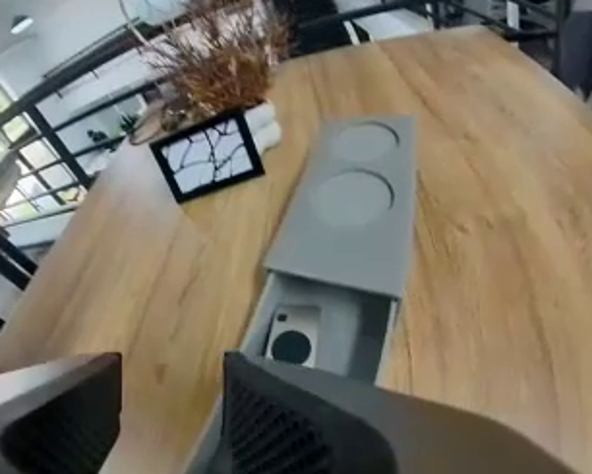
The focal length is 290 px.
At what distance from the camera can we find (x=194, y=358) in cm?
29.2

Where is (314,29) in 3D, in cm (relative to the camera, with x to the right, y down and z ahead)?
(11.0, -68.3, 90.2)

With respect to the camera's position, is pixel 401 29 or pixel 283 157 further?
pixel 401 29

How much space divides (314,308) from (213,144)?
280 mm

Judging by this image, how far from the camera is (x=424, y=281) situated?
31.3 centimetres

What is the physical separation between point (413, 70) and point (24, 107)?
155.4 centimetres

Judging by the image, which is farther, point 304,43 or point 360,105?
point 304,43

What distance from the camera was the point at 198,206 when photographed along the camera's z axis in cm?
44.4

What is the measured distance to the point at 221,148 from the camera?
42.2cm

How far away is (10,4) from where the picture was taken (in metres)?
2.595

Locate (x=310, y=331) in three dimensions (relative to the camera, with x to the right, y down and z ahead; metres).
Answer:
(0.015, 0.080, 0.258)

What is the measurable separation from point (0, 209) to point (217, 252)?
1.025m

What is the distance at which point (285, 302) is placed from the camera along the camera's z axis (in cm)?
29.6

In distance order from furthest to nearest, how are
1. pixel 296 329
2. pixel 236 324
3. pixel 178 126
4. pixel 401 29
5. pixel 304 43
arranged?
pixel 401 29, pixel 304 43, pixel 178 126, pixel 236 324, pixel 296 329

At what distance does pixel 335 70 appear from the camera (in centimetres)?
64.6

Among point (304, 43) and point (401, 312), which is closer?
point (401, 312)

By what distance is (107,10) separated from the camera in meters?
4.005

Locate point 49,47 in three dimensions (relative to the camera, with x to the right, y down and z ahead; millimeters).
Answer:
(-4905, -4197, 3988)

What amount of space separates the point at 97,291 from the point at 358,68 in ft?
2.248

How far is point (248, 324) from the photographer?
31.2 centimetres

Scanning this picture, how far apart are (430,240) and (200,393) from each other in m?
0.288

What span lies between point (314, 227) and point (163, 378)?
0.726 feet

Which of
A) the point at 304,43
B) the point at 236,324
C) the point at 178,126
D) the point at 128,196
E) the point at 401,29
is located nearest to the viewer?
the point at 236,324
